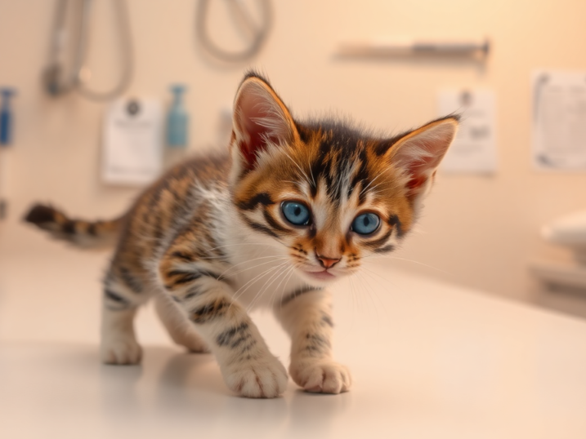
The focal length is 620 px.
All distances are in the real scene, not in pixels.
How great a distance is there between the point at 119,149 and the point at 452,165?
1.30m

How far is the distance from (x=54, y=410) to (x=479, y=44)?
2.32 metres

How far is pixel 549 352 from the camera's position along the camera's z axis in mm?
926

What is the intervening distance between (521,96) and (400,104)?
0.49 m

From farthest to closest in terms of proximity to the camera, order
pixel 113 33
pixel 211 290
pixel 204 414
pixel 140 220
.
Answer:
pixel 113 33 → pixel 140 220 → pixel 211 290 → pixel 204 414

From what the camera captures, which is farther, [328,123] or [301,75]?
[301,75]

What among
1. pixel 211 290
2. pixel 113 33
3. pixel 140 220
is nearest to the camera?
pixel 211 290

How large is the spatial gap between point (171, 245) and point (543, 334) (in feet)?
2.13

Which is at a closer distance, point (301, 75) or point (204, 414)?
point (204, 414)

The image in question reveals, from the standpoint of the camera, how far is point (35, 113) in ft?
7.75

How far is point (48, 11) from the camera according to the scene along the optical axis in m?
2.34

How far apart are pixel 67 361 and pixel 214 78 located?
5.92 ft

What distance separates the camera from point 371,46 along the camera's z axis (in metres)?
2.46

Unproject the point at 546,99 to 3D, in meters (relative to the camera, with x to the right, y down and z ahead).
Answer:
(1.01, -0.48, 2.58)

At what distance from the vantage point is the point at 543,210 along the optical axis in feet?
8.41

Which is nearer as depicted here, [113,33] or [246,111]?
[246,111]

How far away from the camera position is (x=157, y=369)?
0.78 meters

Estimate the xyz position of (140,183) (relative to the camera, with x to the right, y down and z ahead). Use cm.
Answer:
(-60, -14, 240)

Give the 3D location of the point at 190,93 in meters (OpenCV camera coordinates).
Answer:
(-0.41, -0.50, 2.43)

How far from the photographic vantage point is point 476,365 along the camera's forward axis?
2.75 feet

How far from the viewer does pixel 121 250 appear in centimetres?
88

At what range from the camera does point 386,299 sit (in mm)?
1489

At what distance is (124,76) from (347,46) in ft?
2.90
